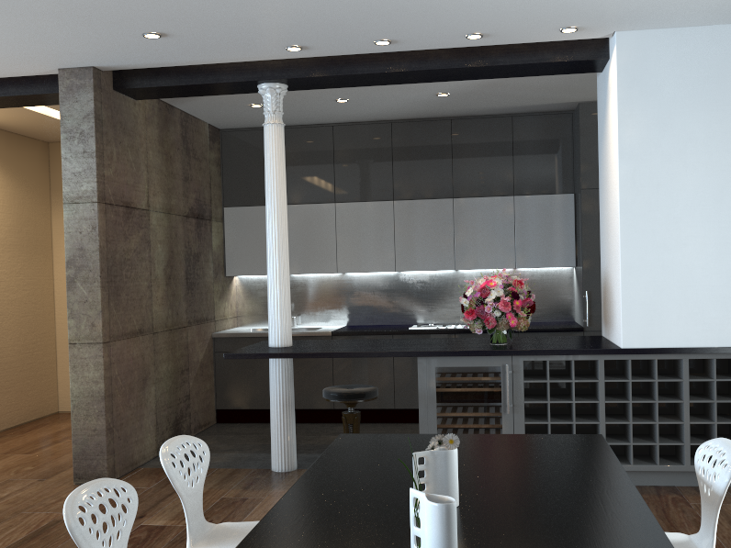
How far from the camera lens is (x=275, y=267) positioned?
608cm

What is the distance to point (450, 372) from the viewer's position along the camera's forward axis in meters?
5.53

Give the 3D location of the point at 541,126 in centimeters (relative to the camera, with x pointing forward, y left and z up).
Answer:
(799, -172, 145)

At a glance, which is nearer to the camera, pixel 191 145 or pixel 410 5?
pixel 410 5

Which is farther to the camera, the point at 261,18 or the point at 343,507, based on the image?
the point at 261,18

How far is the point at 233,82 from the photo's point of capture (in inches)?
236

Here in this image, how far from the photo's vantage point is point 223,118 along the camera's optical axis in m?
7.95

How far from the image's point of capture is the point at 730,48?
518 cm

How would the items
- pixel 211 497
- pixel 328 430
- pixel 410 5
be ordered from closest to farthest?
1. pixel 410 5
2. pixel 211 497
3. pixel 328 430

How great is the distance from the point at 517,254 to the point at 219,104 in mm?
3185

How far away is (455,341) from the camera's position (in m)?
6.18

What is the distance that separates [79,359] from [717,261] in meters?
4.43

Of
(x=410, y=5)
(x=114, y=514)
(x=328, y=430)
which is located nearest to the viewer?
(x=114, y=514)

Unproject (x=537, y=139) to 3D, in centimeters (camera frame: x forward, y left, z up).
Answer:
(799, -169, 132)

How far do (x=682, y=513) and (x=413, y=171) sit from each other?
14.5ft

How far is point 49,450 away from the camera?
7108mm

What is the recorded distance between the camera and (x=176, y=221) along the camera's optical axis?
7.28 metres

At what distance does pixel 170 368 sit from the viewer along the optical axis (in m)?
7.03

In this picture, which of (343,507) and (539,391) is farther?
(539,391)

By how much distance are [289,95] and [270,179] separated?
3.99ft

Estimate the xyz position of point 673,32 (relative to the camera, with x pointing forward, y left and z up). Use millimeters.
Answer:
(5232, -1979, 1550)

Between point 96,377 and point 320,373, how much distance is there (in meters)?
2.55

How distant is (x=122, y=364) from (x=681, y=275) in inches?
159
